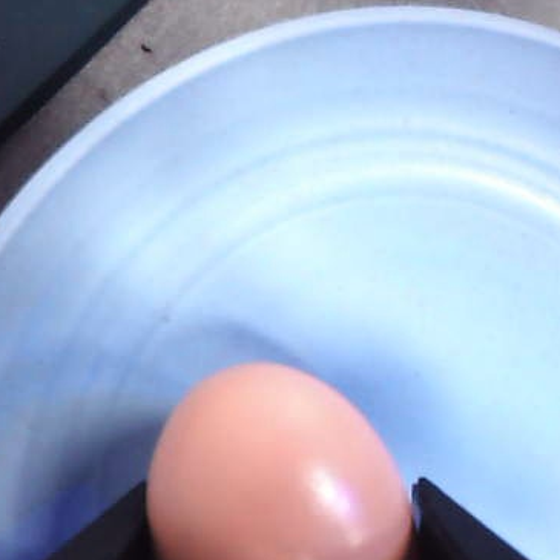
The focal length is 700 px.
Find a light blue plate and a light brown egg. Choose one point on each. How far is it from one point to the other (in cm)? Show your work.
Light blue plate: pixel (345, 197), depth ~ 15.2 cm
Light brown egg: pixel (281, 514), depth ~ 9.6 cm
Offset across the image ~ 5.6 cm
Depth offset = 15.2 - 9.6 = 5.6 cm
Straight-line distance = sqrt(offset across the image**2 + depth offset**2) = sqrt(5.6**2 + 5.6**2) = 7.9 cm
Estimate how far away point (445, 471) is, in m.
0.152
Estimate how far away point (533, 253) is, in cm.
16.0
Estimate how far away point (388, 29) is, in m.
0.124
